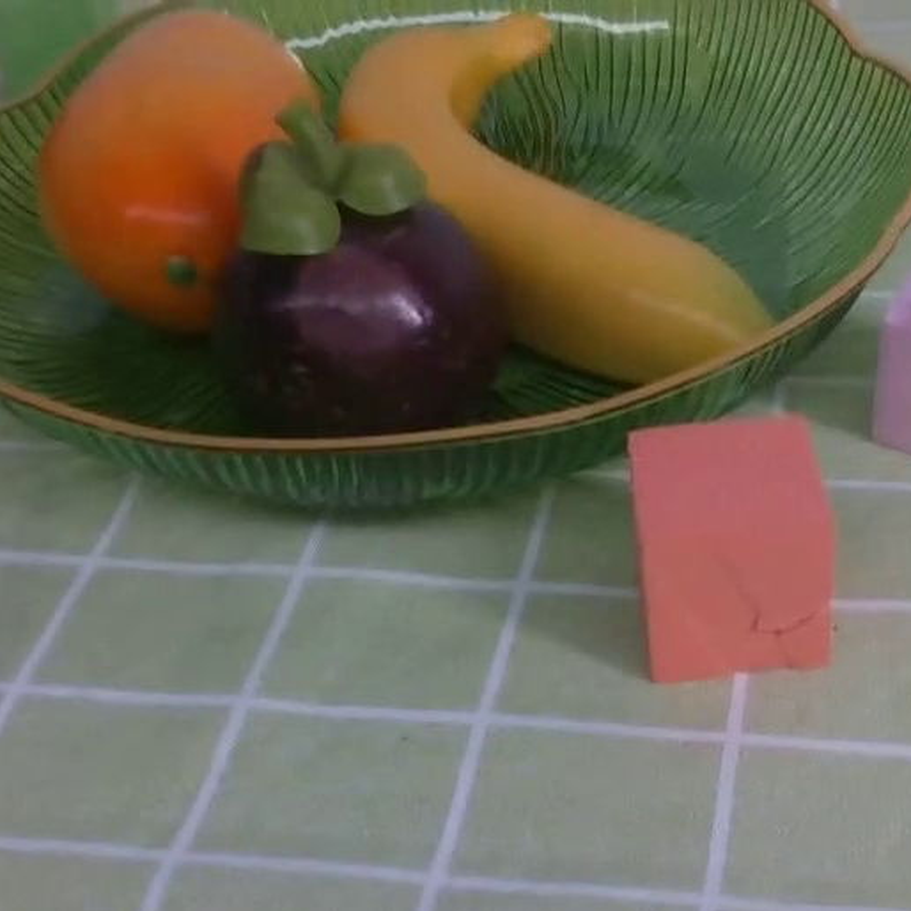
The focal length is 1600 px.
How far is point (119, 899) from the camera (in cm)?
28.5
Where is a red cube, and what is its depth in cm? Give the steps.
Pixel: (732, 543)
Opposite edges: (722, 422), (749, 672)
Apparent size = √((749 - 722)² + (672 - 422)²) = 251 px
True size ≈ 4.9 cm
Depth = focal length · true size / apparent size = 1600 · 4.9 / 251 = 31.2 cm
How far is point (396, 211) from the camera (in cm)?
33.7
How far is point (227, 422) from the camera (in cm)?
38.5
